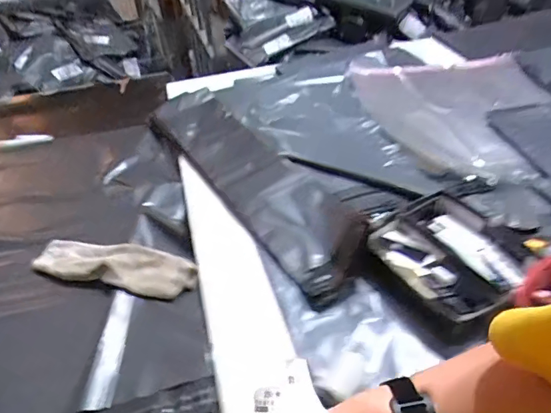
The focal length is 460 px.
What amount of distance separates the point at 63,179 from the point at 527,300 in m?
1.081

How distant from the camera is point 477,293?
2.440ft

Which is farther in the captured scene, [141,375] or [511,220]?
[511,220]

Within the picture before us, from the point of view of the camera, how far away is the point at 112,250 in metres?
0.920

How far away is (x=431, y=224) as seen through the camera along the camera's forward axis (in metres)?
0.861

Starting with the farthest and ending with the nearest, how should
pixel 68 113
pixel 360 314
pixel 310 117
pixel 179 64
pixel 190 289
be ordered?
1. pixel 179 64
2. pixel 68 113
3. pixel 310 117
4. pixel 190 289
5. pixel 360 314

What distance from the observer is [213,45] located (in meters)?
1.784

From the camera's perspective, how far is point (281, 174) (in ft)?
3.413

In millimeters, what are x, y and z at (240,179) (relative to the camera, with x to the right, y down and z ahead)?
(-83, -64, 1104)

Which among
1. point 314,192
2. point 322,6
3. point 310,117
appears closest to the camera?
point 314,192

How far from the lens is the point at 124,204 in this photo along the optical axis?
1.126 meters

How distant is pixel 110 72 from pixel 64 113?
1.119m

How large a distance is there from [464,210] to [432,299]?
21.5cm

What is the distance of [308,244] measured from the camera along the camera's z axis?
2.881ft

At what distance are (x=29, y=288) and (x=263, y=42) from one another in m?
1.769

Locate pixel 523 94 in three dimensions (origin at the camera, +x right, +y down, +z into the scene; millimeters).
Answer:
(567, -257, 1088)

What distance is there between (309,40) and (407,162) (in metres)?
1.368

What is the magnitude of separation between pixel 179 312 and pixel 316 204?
1.144ft

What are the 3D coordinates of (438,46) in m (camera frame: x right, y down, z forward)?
(0.456, -0.449, 1.319)

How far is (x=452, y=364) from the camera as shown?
0.439 m

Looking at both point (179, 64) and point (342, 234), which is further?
point (179, 64)

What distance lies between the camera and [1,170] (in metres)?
1.248

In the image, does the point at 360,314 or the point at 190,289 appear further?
the point at 190,289
